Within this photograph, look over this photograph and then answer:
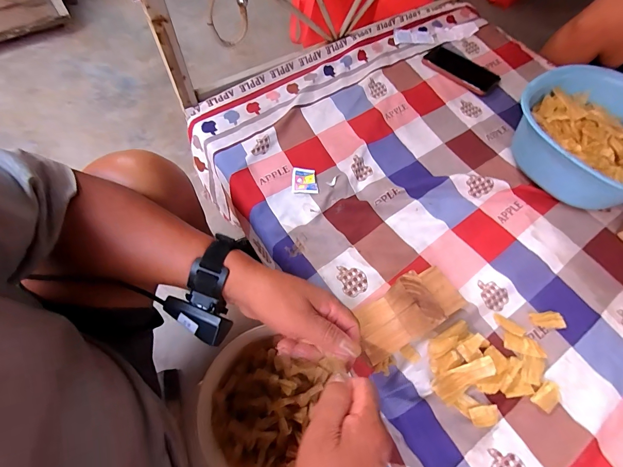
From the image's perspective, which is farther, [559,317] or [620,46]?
[620,46]

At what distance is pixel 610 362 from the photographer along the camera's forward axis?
42.6 centimetres

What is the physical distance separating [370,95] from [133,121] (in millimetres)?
784

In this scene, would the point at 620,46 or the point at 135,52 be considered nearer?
the point at 620,46

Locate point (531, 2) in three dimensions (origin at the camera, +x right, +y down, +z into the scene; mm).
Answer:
(970, -1023, 1403)

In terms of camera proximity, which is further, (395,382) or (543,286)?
(543,286)

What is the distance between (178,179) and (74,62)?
41.79 inches

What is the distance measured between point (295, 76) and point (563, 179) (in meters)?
0.523

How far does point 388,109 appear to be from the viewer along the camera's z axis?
63.7cm

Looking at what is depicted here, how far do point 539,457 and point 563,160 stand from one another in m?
0.414

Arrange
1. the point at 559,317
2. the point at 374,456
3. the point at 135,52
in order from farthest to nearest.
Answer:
the point at 135,52, the point at 559,317, the point at 374,456

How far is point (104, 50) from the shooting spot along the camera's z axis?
1.106m

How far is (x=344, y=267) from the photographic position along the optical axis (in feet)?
1.578

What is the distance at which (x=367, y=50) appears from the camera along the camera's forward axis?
714 millimetres

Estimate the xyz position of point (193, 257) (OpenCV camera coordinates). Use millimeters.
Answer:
(-118, 24, 318)

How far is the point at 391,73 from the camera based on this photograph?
0.684m

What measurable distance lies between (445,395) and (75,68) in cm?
139.6

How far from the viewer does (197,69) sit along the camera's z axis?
43.93 inches

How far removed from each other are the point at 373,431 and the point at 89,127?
3.786ft

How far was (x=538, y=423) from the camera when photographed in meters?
0.394

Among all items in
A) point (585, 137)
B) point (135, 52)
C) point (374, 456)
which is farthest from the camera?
point (135, 52)

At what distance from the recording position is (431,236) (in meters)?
0.510

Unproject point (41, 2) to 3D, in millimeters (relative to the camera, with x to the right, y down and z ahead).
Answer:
(-855, -734, 1007)
